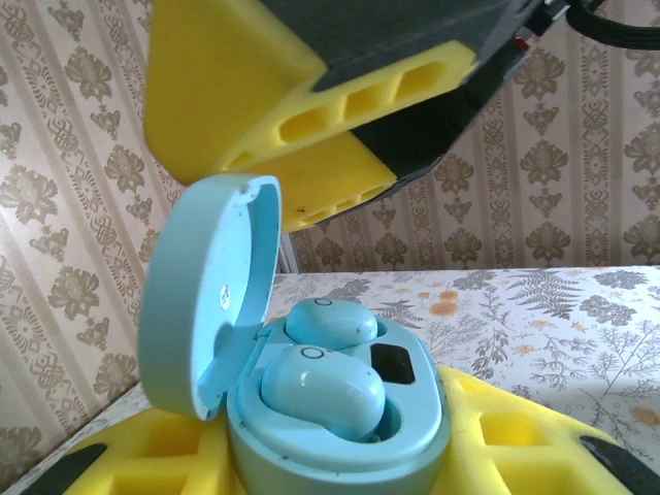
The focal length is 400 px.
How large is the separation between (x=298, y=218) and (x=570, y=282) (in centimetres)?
57.1

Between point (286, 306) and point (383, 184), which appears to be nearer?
point (383, 184)

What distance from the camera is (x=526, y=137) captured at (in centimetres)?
63.0

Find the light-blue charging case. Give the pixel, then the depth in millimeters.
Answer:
(339,433), 62 millimeters

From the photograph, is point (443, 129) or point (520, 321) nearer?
point (443, 129)

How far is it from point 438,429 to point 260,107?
58 millimetres

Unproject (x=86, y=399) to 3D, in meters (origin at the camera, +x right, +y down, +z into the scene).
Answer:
(-0.334, 0.204, 0.536)

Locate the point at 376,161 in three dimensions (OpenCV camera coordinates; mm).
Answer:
(16, -32, 148)

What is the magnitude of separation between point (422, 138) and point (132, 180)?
583 millimetres

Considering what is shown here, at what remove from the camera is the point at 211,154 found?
0.070m

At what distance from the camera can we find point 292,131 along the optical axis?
0.074 m

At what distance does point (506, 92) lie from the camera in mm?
618

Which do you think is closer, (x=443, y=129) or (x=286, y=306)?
(x=443, y=129)

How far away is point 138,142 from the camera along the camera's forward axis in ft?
2.061

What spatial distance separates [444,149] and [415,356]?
0.293 feet

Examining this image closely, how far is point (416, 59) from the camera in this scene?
0.063m

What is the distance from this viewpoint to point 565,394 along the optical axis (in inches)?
15.41

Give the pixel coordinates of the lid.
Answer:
[211, 299]

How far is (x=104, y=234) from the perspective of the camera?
22.59 inches
